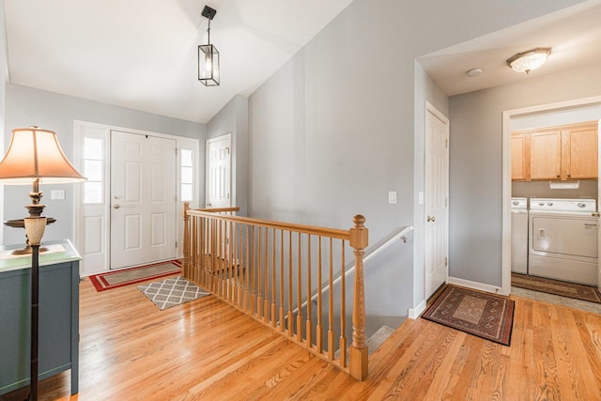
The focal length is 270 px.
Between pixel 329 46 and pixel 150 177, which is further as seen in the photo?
pixel 150 177

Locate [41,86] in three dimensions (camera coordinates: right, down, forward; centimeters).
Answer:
(-306, -134, 317)

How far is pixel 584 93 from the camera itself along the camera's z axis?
2.50 meters

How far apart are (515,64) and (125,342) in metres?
3.90

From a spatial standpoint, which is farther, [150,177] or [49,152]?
[150,177]

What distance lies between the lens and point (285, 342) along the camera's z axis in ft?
6.61

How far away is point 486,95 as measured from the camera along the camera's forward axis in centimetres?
300

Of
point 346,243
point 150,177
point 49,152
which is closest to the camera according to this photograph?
point 49,152

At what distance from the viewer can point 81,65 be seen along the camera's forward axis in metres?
3.00

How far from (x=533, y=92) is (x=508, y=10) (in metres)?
1.26

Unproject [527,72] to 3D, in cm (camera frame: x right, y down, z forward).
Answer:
(210, -118, 248)

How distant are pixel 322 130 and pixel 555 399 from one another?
2.79 m

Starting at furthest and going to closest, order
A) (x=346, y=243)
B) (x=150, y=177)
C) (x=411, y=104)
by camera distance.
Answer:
(x=150, y=177)
(x=346, y=243)
(x=411, y=104)

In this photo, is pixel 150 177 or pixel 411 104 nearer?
pixel 411 104

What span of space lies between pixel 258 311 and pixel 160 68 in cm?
306

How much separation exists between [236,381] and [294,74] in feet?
10.8

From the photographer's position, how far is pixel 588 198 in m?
3.40

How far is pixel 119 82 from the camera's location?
335 centimetres

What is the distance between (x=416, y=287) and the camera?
96.7 inches

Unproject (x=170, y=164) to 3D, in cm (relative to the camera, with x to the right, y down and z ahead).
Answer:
(-208, -57, 429)

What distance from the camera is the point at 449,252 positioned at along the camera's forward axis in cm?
328

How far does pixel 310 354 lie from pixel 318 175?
6.32 feet

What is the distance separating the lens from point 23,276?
1385mm
